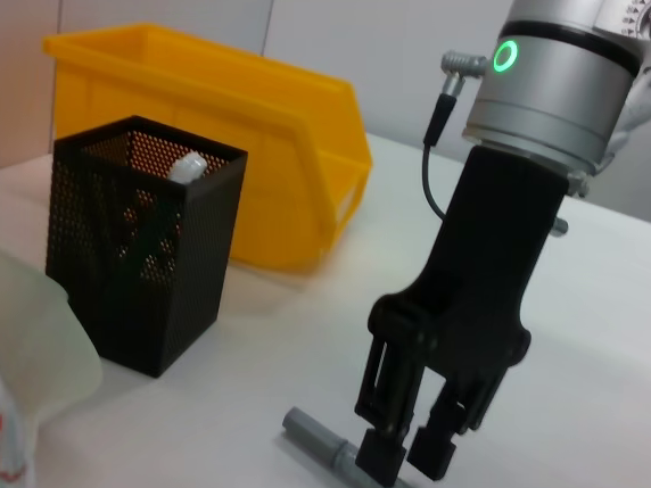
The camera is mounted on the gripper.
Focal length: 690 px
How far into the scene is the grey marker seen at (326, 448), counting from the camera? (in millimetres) About 327 millimetres.
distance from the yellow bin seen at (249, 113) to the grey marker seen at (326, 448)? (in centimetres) 21.6 centimetres or so.
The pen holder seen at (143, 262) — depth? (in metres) The camera is 0.336 metres from the pen holder seen at (143, 262).
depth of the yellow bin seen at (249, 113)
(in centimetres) Roughly 43.7 centimetres.
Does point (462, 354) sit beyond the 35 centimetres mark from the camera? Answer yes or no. no
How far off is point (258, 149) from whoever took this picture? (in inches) Somewhere near 17.7 inches.
